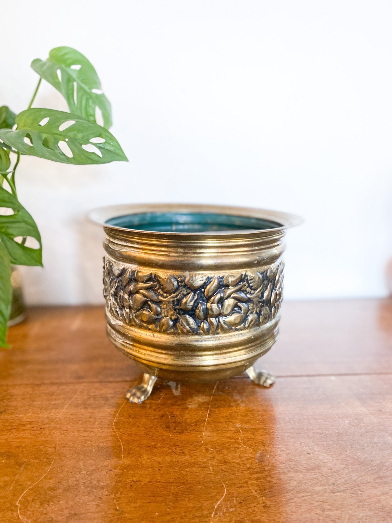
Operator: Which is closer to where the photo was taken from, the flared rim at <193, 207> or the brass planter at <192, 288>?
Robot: the brass planter
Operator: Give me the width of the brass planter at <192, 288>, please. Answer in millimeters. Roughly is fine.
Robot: approximately 179 millimeters
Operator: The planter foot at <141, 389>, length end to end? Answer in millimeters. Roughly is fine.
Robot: approximately 34 millimeters
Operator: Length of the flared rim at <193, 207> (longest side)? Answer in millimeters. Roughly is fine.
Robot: approximately 226 millimeters
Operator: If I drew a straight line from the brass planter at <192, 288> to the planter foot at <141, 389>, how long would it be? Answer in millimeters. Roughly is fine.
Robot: approximately 122 millimeters
